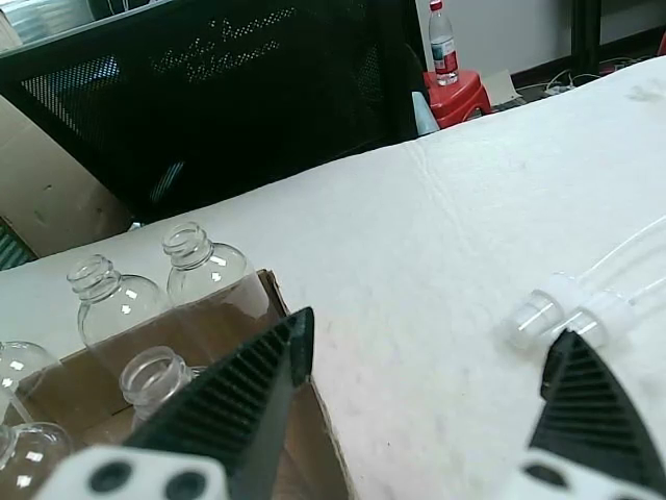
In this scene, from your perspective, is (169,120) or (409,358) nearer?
(409,358)

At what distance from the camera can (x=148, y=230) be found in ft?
1.65

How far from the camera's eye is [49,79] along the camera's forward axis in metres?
0.53

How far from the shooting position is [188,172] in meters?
0.67

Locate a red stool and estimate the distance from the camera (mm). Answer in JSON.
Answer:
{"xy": [453, 94], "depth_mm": 1534}

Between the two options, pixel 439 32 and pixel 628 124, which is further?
pixel 439 32

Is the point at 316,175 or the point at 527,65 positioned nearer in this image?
the point at 316,175

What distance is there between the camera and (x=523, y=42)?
2183 mm

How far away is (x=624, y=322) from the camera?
0.25 meters

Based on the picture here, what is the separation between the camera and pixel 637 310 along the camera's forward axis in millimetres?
259

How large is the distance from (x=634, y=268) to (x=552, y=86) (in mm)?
2185

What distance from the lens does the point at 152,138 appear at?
618 millimetres

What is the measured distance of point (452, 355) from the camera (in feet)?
0.89

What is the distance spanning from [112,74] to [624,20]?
2.29 meters

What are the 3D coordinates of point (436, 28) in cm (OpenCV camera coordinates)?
(30.7, -72.1, 153.1)

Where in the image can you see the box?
(273, 297)

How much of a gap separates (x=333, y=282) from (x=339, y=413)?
10.8cm

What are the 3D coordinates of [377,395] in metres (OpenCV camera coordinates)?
(0.020, 0.082, 0.265)

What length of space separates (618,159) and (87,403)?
0.41 metres
